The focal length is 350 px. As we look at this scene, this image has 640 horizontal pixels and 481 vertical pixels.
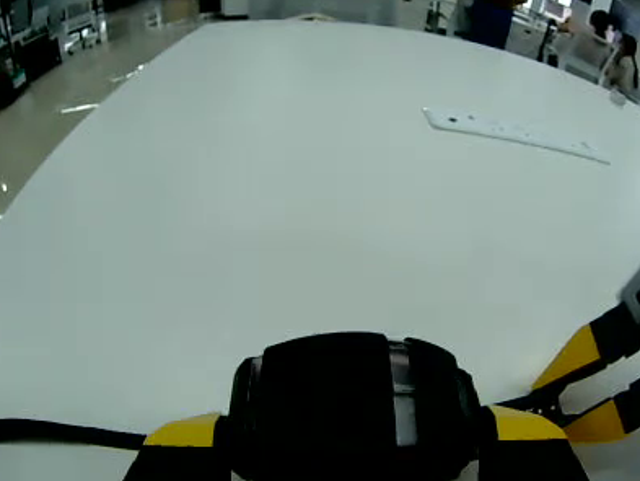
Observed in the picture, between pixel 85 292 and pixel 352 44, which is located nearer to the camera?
pixel 85 292

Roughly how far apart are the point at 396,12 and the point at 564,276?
3.134ft

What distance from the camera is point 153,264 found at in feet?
0.69

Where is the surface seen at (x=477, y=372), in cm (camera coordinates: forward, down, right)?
(16.6, 7.3, 8.5)

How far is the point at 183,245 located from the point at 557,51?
12.006ft

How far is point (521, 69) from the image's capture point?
657 mm

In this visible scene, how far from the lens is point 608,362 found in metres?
0.12

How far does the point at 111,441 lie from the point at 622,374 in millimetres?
315

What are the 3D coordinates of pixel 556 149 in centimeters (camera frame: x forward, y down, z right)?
(36.5, -12.4, 30.6)

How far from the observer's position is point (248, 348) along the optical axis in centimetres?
17.5

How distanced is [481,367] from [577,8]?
4.14 meters

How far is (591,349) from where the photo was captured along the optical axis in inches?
4.95

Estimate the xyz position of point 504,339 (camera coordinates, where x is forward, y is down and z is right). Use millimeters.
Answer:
(179, 60, 109)

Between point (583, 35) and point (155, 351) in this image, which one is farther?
point (583, 35)

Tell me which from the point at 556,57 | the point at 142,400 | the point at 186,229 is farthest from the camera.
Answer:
the point at 556,57

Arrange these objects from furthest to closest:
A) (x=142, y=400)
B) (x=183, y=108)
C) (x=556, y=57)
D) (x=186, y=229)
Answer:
(x=556, y=57) > (x=183, y=108) > (x=186, y=229) > (x=142, y=400)

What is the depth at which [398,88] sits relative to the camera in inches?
17.01

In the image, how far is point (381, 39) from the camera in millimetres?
640

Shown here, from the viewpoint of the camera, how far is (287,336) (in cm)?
18.0

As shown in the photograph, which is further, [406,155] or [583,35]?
[583,35]

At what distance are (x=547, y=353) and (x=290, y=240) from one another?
0.18m

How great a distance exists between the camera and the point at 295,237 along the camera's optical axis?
0.23 metres

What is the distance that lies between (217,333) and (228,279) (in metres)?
0.04
